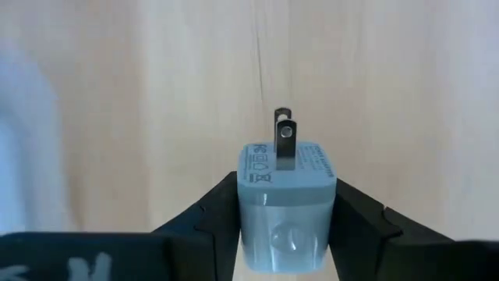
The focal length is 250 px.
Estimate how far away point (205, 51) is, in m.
0.151
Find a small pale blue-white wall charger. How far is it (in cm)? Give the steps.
Pixel: (286, 175)
Edge pixels: (238, 190), (335, 190)
Span in pixels = 335 - 238 = 97 px
Actual span ≈ 3.1 cm
Depth = focal length × actual span / span in pixels = 250 × 3.1 / 97 = 8.0 cm
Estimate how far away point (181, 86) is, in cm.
15.2
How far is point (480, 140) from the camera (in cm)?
15.2
